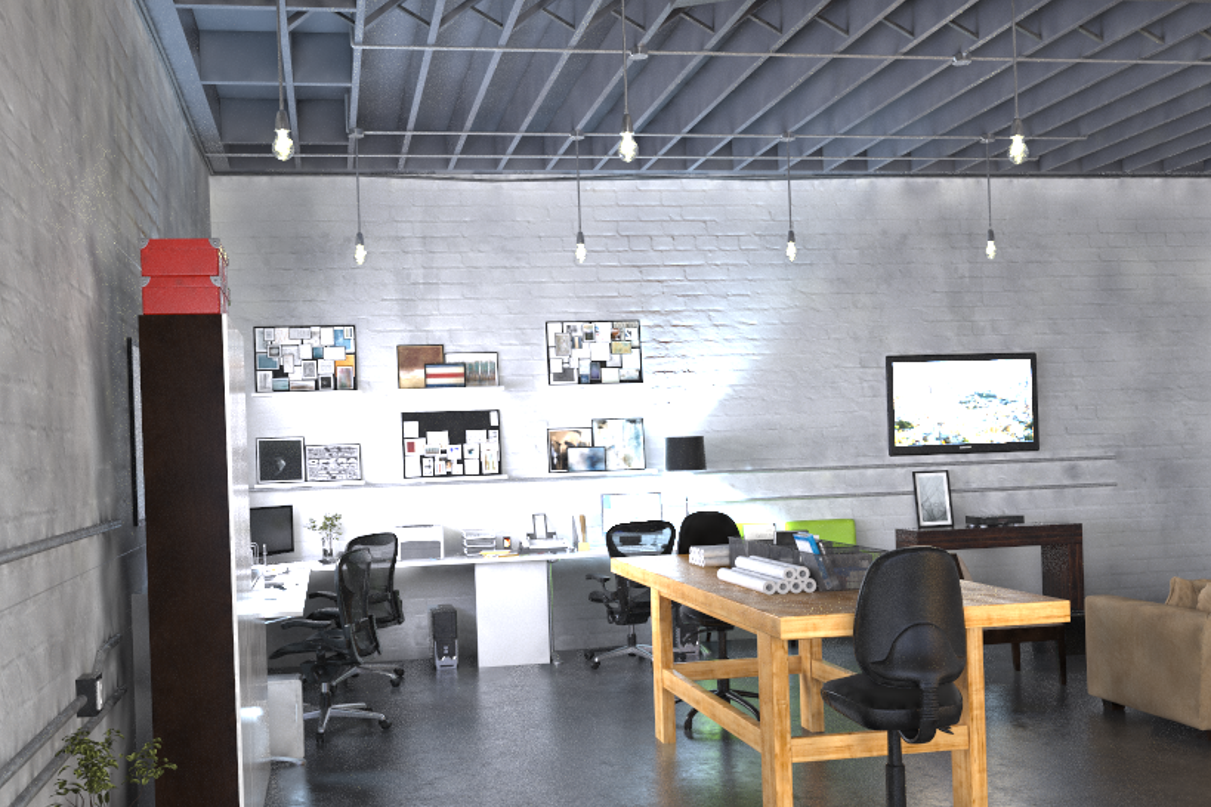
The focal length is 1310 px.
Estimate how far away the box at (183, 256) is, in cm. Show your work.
Endpoints: (140, 258), (226, 258)
True size ≈ 29.8 cm
Apparent size = 226 - 140 = 86 px
Distance from the camera = focal length · true size / apparent size = 1310 · 29.8 / 86 = 453.9 cm
